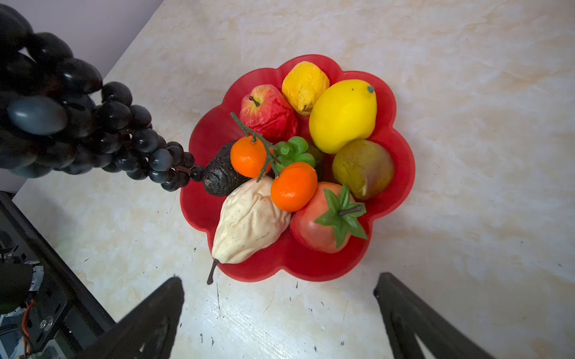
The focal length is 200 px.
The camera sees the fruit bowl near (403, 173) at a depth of 0.181 m.
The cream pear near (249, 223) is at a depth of 0.184 m.
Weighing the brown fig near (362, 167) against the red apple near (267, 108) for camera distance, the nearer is the brown fig.
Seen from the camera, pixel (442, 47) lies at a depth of 0.267 m.
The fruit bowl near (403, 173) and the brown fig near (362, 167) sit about 0.044 m from each other.
